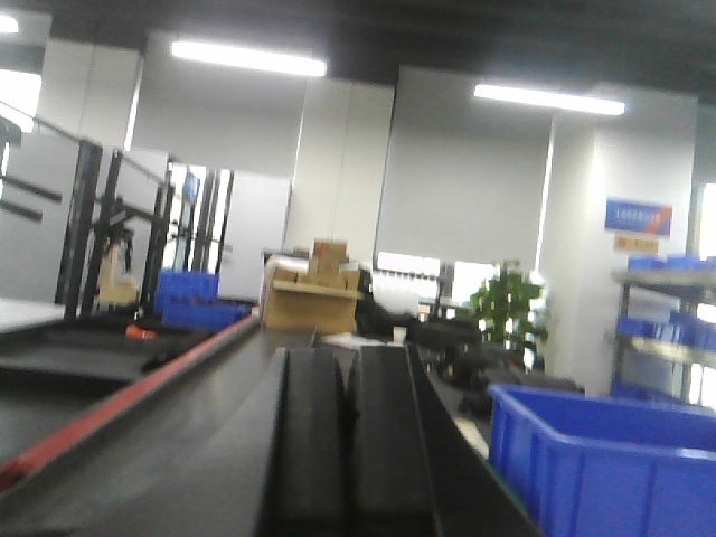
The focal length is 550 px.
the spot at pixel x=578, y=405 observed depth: 43 in
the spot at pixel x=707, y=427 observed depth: 43 in
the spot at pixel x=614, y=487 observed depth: 30 in
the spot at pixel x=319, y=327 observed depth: 111 in
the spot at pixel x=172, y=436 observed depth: 41 in
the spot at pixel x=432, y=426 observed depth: 4 in
